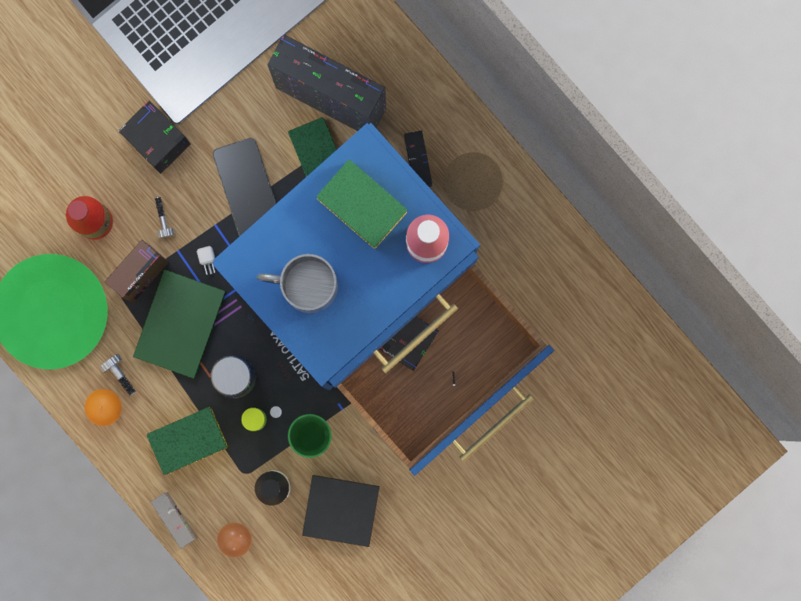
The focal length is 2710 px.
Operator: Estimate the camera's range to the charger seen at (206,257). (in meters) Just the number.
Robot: 4.37
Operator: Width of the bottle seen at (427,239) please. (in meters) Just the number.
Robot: 0.06
